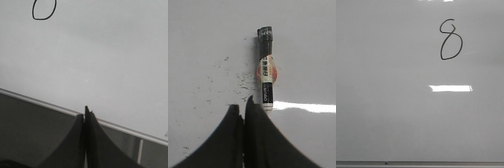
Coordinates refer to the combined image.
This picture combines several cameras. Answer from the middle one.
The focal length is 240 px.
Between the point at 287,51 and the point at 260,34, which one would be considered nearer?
the point at 260,34

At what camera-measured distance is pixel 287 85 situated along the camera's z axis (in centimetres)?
35.6

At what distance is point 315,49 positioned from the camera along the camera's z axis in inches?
14.35

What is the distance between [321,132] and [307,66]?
9.5 centimetres

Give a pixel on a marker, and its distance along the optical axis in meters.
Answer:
(266, 72), 0.330 meters

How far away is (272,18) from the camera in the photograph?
370mm

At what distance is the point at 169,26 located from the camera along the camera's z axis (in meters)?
0.365

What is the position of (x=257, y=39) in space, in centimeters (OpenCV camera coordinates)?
(0.9, -6.8, 36.4)

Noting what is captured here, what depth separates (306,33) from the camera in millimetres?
368

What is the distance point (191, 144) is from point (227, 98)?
78mm

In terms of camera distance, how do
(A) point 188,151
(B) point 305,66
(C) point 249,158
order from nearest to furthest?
(C) point 249,158 → (A) point 188,151 → (B) point 305,66

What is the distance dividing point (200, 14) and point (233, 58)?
88 millimetres

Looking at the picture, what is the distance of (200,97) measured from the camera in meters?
0.349

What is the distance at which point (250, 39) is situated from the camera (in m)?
0.364

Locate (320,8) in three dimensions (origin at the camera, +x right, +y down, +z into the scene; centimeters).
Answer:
(10.5, -11.7, 37.4)

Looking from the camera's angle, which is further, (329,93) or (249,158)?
(329,93)

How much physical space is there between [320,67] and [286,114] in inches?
3.33

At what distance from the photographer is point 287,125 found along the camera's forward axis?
0.347m
